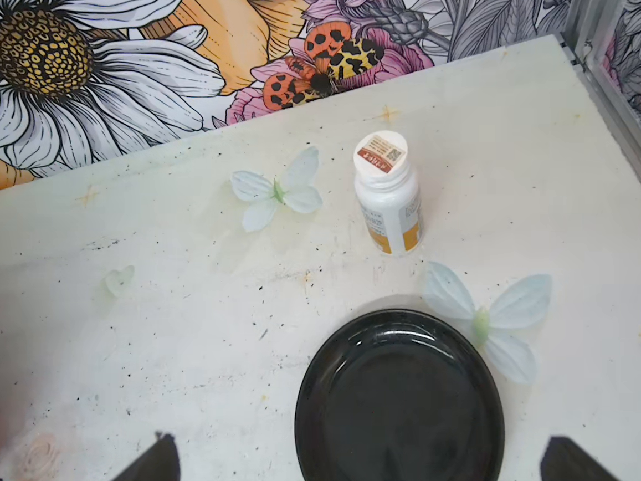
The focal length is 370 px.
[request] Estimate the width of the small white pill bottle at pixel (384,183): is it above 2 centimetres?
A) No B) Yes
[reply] B)
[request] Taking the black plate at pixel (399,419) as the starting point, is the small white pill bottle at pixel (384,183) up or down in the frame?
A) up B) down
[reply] A)
